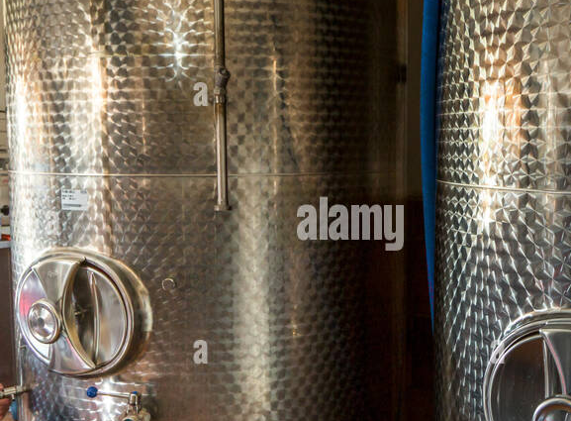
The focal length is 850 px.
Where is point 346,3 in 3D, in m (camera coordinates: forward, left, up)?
(3.12, -0.23, 0.74)

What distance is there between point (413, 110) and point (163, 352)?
1748 mm

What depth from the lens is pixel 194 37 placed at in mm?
2942

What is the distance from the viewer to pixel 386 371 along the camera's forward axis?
339 cm

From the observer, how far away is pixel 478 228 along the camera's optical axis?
2.06 metres

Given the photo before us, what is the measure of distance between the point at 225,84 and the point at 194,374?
3.32ft

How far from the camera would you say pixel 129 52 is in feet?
9.77

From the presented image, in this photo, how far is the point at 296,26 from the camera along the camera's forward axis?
301 cm

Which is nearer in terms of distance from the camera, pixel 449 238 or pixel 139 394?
pixel 449 238

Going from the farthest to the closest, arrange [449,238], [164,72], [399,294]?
[399,294] → [164,72] → [449,238]

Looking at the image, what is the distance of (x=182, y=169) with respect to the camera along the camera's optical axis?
9.75 ft

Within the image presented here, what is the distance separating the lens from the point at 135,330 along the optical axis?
2990 millimetres

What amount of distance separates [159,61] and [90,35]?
0.27 meters

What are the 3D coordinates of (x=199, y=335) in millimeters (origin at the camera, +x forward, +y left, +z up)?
(2995, 300, -441)

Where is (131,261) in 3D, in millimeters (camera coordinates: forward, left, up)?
(3004, 534, -179)

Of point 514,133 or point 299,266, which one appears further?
point 299,266

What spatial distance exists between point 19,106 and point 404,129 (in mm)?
1516

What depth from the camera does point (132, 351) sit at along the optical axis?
9.87 feet

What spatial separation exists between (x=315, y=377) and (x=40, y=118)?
4.53 ft

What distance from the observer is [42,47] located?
3.16m

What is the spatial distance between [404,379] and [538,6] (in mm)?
2098

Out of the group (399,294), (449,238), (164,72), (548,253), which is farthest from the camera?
(399,294)
